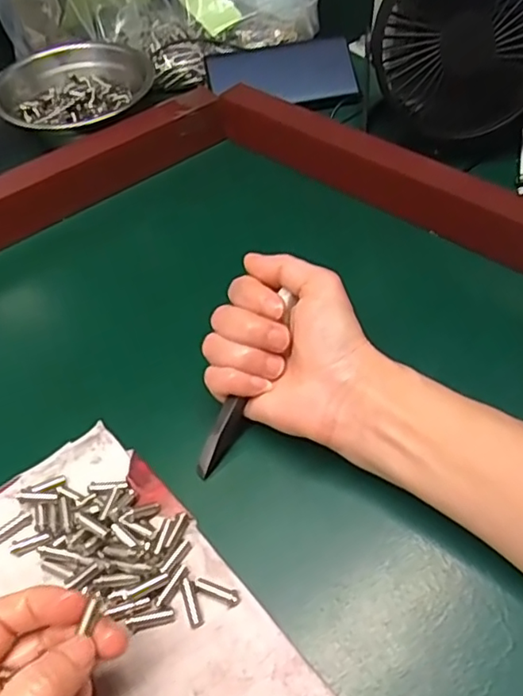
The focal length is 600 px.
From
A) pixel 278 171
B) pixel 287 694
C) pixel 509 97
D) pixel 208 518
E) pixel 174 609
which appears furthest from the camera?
pixel 278 171

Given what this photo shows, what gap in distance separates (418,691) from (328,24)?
0.568m

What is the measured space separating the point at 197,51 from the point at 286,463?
41.0 centimetres

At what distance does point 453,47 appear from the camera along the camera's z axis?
1.425 feet

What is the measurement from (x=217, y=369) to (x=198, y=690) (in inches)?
5.81

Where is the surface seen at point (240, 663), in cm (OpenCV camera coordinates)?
(-0.9, 13.6, 25.7)

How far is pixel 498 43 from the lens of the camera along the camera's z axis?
1.310 ft

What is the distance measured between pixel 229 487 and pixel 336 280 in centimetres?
12.0

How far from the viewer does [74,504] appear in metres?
0.305

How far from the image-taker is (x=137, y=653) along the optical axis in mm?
264

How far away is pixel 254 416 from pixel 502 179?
0.929 ft

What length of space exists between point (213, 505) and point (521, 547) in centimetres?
14.6

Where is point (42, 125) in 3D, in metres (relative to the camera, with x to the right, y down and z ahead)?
(-0.171, -0.174, 0.481)

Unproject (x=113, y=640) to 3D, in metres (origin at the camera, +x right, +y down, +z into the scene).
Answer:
(-0.056, 0.111, 0.229)

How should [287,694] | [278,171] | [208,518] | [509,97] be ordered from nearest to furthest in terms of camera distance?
[287,694] < [208,518] < [509,97] < [278,171]

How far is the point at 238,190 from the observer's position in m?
0.537

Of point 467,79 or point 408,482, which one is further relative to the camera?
point 467,79

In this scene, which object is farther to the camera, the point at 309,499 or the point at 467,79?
the point at 467,79

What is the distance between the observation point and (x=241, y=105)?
0.472 meters

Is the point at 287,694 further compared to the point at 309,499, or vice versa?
the point at 309,499

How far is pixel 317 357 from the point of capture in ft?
0.954

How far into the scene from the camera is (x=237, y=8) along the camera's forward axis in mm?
539

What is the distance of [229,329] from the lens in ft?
1.028
